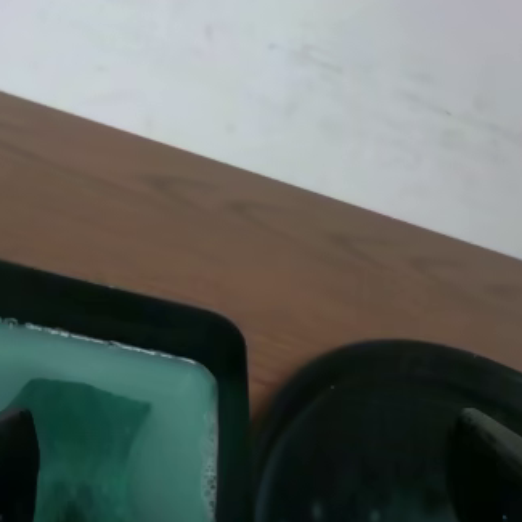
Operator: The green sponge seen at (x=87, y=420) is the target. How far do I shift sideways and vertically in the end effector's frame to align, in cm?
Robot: left 7.1, down 10.4
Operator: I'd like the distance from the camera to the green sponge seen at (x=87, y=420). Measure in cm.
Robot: 24.0
